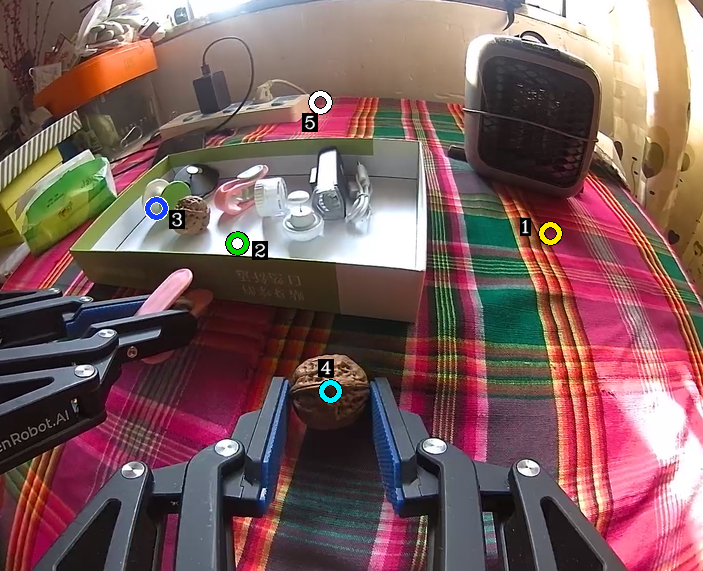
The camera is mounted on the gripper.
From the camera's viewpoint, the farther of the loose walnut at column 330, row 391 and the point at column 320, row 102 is the point at column 320, row 102.
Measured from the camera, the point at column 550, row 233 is 20.2cm away.
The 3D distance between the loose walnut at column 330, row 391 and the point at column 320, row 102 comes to 50.3cm.
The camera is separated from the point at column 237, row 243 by 20.1cm.
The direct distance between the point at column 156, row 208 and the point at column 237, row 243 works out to 9.5cm.
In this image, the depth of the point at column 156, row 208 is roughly 22.1cm.
